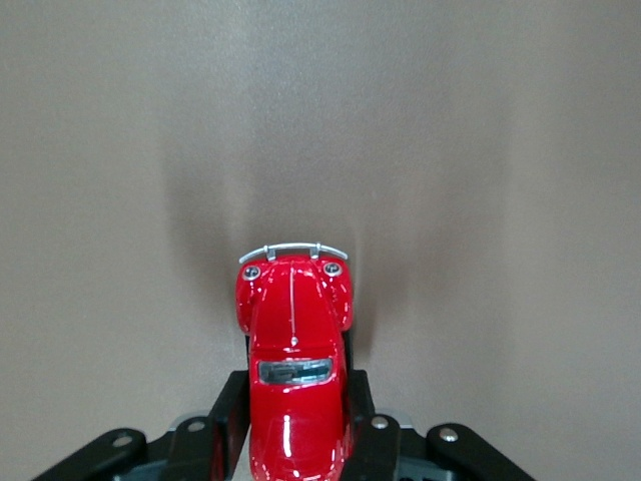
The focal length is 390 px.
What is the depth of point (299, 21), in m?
0.144
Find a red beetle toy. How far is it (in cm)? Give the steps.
Pixel: (292, 296)
Edge pixels: (248, 361), (348, 361)
Size in the image = 348 − 248 = 100 px
True size ≈ 3.6 cm
Distance from the camera = focal length × true size ÷ size in the image = 390 × 3.6 ÷ 100 = 14.0 cm
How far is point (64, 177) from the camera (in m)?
0.152
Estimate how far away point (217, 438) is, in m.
0.117
